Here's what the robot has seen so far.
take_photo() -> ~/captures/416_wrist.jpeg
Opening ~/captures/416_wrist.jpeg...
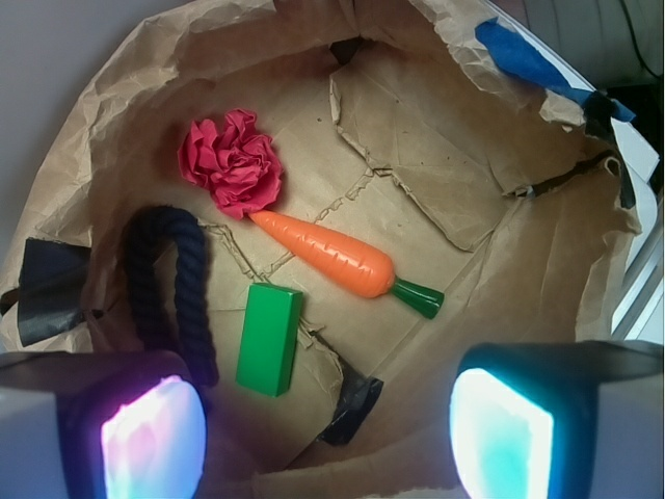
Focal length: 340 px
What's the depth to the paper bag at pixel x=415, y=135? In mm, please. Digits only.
233
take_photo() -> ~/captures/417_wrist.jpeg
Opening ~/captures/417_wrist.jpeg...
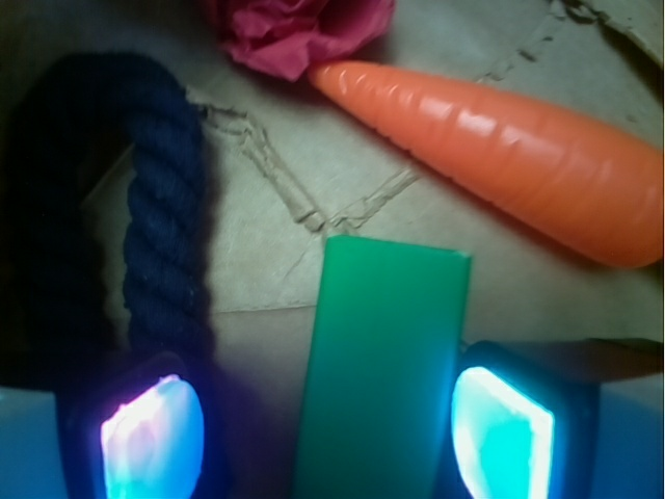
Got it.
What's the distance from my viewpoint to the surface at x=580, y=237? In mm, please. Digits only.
73
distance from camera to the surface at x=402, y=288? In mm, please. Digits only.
66
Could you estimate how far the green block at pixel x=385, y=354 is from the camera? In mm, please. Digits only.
67
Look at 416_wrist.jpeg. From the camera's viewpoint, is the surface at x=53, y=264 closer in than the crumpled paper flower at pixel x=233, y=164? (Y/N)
Y.
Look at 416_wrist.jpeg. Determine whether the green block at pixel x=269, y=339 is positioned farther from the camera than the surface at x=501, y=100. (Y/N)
Y.
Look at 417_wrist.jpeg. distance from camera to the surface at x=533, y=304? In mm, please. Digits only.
87
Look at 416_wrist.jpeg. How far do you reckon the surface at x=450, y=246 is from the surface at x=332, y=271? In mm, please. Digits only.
83
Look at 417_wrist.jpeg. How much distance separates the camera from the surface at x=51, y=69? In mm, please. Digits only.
78
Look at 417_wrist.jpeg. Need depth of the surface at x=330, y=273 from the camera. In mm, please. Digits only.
72
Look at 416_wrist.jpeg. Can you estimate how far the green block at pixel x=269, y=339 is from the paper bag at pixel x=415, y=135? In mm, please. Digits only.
166
